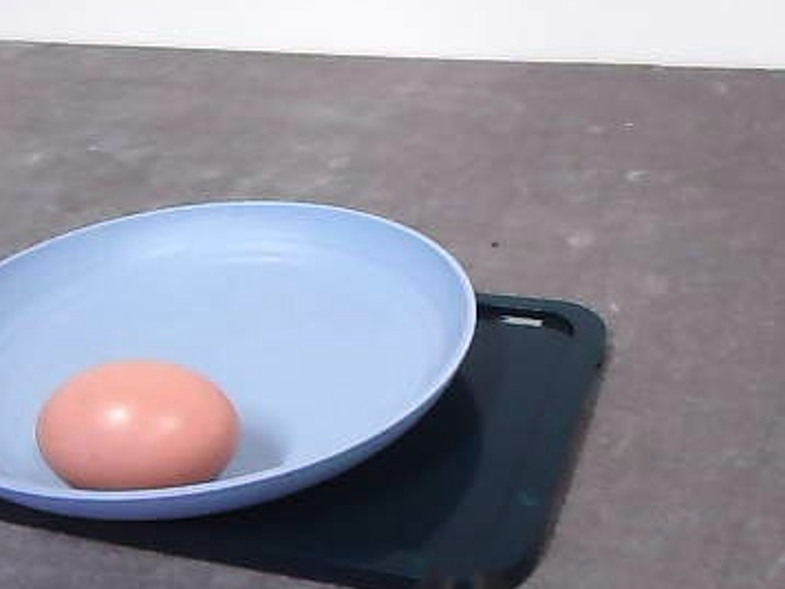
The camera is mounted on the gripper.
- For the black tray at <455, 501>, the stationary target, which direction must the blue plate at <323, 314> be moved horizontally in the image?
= right
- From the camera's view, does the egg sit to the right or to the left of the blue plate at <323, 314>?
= left
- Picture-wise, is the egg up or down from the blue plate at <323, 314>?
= down
